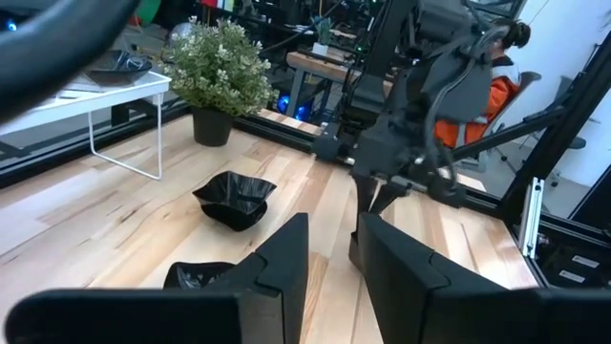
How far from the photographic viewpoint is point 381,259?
8.3cm

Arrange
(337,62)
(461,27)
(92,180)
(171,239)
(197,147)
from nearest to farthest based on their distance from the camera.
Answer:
(461,27)
(171,239)
(92,180)
(197,147)
(337,62)

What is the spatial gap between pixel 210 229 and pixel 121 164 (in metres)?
0.198

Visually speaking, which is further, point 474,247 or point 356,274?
point 474,247

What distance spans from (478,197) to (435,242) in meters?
0.228

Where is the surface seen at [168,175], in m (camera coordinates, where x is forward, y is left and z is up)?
(0.486, 0.219, 0.000)

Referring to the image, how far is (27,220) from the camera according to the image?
0.342m

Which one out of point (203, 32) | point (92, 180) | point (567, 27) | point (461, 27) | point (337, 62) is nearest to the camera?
point (461, 27)

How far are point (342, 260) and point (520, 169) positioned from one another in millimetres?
432

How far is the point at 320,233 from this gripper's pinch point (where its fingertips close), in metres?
0.348

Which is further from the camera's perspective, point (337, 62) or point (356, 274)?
point (337, 62)

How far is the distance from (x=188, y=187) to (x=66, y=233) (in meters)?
0.162

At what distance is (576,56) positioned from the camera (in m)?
3.123

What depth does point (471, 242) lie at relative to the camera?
1.740ft

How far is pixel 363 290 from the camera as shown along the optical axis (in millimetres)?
374

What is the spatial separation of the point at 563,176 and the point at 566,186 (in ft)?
0.430

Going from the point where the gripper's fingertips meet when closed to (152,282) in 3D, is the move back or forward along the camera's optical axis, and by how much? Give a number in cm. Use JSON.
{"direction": "forward", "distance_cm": 20.5}

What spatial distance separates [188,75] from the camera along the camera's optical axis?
50.1cm

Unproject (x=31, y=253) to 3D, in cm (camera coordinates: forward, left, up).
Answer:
(30.8, 27.7, -7.9)

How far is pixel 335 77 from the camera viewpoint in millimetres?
1881

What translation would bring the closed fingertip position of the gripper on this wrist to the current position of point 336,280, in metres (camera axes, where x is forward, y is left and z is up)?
(0.270, -0.026, -0.110)

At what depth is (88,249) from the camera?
1.078 feet

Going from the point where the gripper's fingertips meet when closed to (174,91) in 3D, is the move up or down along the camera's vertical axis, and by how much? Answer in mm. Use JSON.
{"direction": "up", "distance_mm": 156}

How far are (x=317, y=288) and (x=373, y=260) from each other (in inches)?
11.50

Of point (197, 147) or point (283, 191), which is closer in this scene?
point (283, 191)

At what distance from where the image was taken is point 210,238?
38.9 centimetres

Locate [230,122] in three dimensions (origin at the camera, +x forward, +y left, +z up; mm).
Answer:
(588, 146, 100)
